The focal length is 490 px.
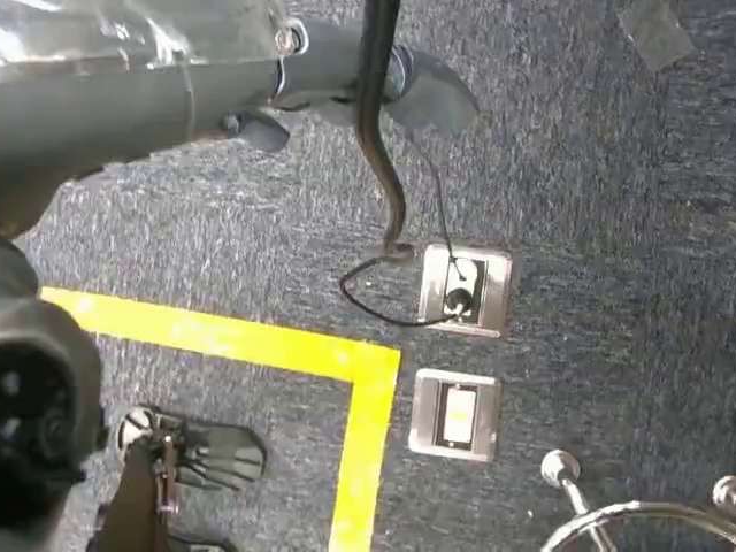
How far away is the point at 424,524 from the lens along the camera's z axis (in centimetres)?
70.0

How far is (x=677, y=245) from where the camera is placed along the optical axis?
2.100 feet

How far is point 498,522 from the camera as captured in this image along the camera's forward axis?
2.242 feet

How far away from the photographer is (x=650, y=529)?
2.149ft

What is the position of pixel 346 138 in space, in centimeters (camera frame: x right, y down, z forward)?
(-3.1, -19.7, 70.8)

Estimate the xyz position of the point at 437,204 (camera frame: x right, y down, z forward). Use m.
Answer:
(0.096, -0.100, 0.689)

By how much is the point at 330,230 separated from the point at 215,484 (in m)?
0.416

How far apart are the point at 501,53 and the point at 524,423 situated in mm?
505

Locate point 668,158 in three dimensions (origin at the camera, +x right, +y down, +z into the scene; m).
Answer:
(0.388, -0.152, 0.641)

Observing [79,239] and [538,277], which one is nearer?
[538,277]

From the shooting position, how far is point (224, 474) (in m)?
0.724

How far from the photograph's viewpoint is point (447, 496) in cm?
69.4

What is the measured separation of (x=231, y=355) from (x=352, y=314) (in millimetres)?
198

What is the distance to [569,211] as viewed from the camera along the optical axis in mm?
660

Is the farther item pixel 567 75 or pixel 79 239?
pixel 79 239

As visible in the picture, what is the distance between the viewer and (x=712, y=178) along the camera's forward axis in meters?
0.634

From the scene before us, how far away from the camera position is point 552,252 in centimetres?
66.4

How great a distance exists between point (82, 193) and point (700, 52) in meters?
0.915

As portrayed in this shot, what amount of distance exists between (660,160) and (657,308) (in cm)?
19.2

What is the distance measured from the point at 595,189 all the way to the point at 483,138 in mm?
161
